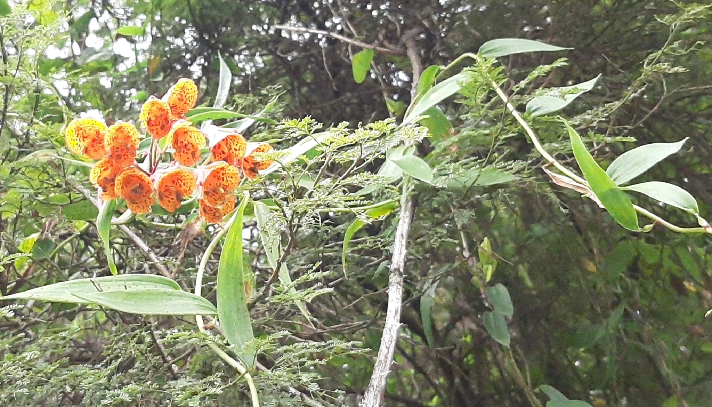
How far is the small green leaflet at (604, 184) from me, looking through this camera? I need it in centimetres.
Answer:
34.8 centimetres from the camera.
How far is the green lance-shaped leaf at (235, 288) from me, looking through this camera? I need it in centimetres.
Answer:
35.4 centimetres from the camera.
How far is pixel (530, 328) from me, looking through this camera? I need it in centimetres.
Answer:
57.3 centimetres from the camera.
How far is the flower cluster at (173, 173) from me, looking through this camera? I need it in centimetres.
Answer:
40.3 centimetres from the camera.
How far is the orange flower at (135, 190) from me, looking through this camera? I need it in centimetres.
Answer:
39.8 centimetres from the camera.
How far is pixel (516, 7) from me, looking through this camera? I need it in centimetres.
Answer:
55.1 centimetres from the camera.
